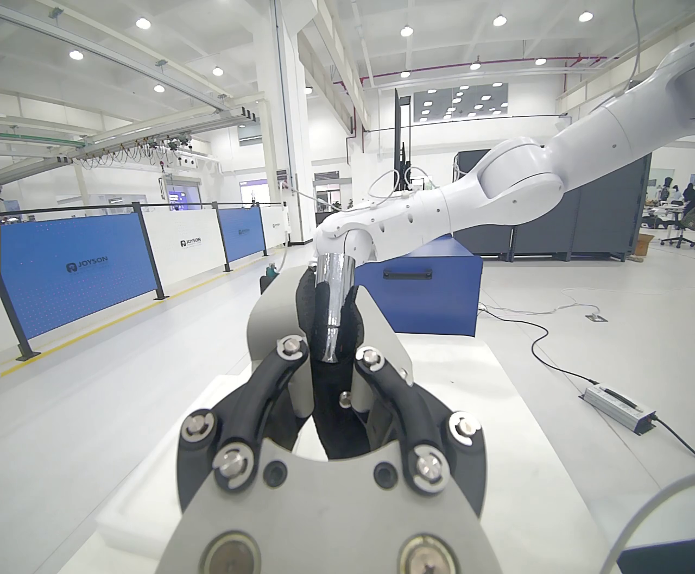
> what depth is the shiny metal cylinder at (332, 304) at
0.4 feet
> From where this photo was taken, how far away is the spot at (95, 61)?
12.7 feet
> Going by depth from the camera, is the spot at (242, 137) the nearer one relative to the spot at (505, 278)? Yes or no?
No
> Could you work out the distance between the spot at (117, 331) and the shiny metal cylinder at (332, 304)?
10.3 feet
